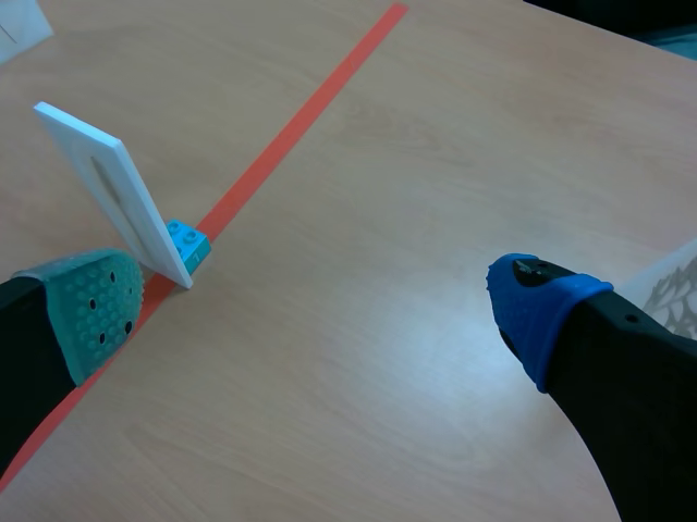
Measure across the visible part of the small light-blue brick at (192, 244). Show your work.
Real size ≈ 3.3 cm
Endpoints: (181, 222), (201, 262)
Apparent size = √((201 − 181)² + (262 − 222)²) = 45 px
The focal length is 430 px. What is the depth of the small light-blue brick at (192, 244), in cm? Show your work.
Distance = focal length × real size ÷ apparent size = 430 × 3.3 ÷ 45 = 31.5 cm
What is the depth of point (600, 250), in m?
0.36
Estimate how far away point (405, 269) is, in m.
0.34
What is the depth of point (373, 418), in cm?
28.2
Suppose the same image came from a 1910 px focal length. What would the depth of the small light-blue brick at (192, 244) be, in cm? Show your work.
Distance = focal length × real size ÷ apparent size = 1910 × 3.3 ÷ 45 = 140.1 cm
